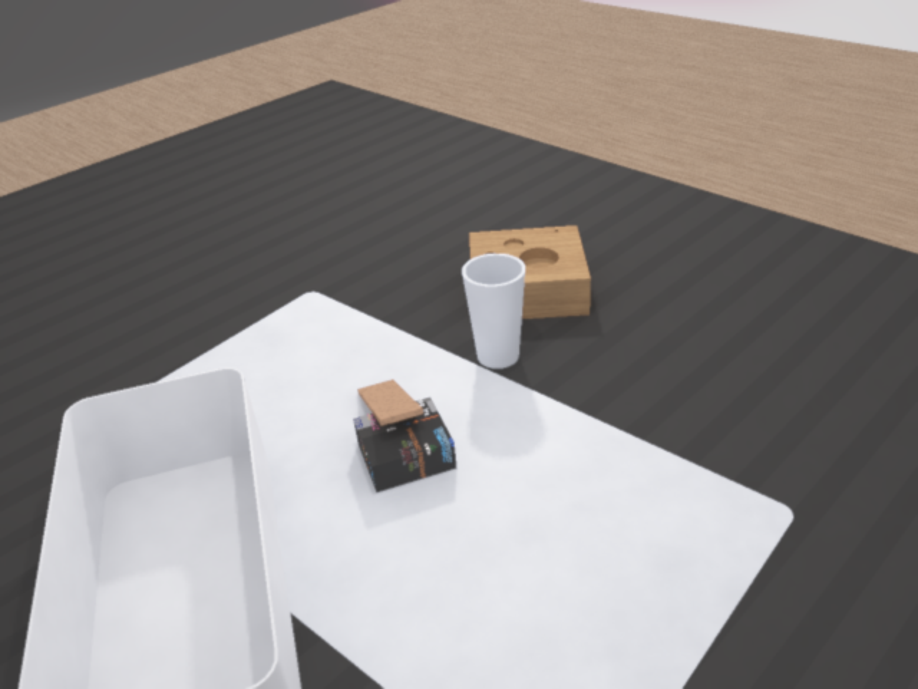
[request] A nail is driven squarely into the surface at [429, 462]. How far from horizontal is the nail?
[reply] 0°
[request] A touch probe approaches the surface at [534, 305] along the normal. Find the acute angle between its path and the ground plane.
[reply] 0°
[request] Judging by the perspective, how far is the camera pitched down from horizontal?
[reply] 36°
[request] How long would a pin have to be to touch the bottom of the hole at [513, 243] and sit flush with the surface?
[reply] 6 millimeters
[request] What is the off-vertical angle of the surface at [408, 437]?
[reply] 90°
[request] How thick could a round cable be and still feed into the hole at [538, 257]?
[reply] 49 millimeters
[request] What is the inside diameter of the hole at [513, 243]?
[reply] 26 millimeters
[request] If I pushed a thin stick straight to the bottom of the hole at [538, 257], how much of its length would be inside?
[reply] 15 millimeters
